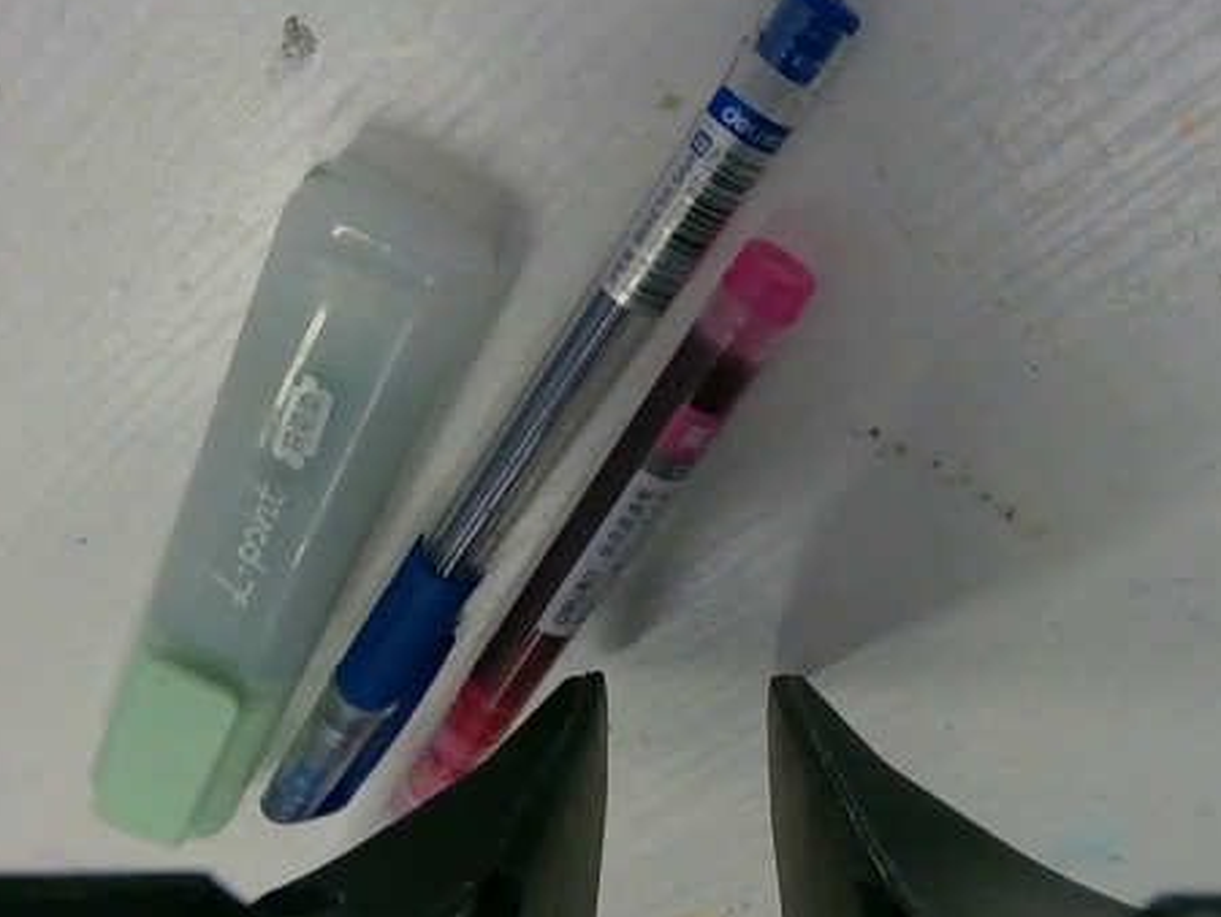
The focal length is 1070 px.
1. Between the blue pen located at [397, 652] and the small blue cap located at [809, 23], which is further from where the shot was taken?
The blue pen, it's more distant.
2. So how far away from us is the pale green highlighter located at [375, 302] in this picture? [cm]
Maybe 11.7 cm.
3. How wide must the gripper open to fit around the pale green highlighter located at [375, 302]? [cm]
Something like 2.3 cm.
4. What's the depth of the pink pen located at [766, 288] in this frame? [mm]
Depth: 119 mm.
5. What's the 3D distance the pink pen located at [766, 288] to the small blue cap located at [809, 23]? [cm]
Best guess: 2.8 cm.
